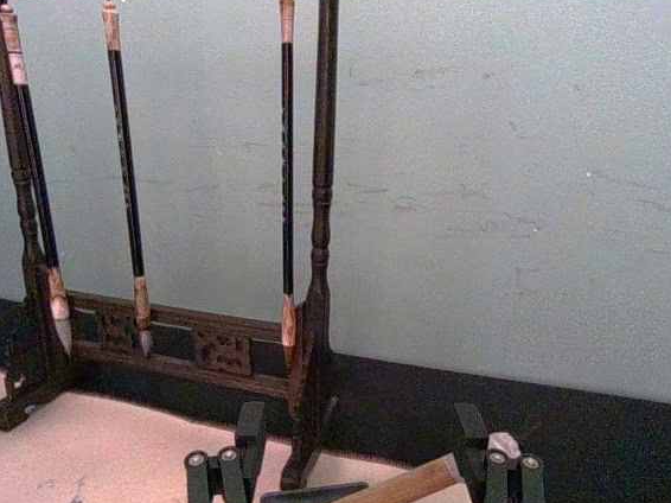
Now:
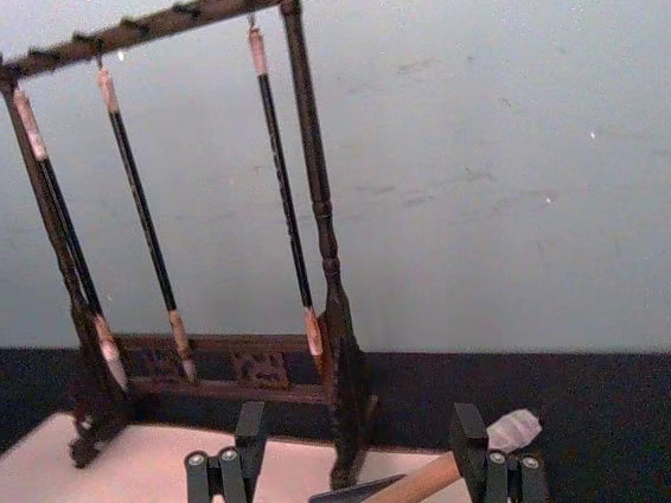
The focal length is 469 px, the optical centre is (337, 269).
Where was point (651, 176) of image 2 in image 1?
[634, 223]
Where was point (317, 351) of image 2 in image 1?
[289, 342]
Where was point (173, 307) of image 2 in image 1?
[140, 273]
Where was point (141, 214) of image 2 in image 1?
[124, 167]
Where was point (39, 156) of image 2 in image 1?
[18, 81]
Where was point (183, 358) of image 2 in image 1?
[141, 328]
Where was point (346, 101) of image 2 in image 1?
[354, 94]
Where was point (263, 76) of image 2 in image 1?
[288, 45]
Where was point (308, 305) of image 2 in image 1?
[289, 293]
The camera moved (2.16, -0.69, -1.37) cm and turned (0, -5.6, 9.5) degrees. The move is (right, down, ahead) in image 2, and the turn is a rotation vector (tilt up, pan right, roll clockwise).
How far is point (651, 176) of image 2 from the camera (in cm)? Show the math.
In image 1: (634, 223)
Lens distortion: small
Corrected for the turn = (634, 223) rotated by (0, 5.6, -9.5) degrees = (690, 164)
Disparity in x = 690 - 651 = 39 px
Pixels from centre = 690 - 337 = 353 px
Depth = (focal length × move right - pixels from centre × move ahead) / disparity = (469 × 2.16 - 353 × (-1.37)) / 39 = (1013.04 - (-483.61)) / 39 = 1496.65 / 39 = 38.4 cm
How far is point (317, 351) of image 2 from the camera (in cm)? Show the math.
In image 1: (289, 342)
Lens distortion: small
Corrected for the turn = (289, 342) rotated by (0, 5.6, -9.5) degrees = (347, 345)
Disparity in x = 347 - 317 = 30 px
Pixels from centre = 347 - 337 = 10 px
Depth = (focal length × move right - pixels from centre × move ahead) / disparity = (469 × 2.16 - 10 × (-1.37)) / 30 = (1013.04 - (-13.7)) / 30 = 1026.74 / 30 = 34.2 cm
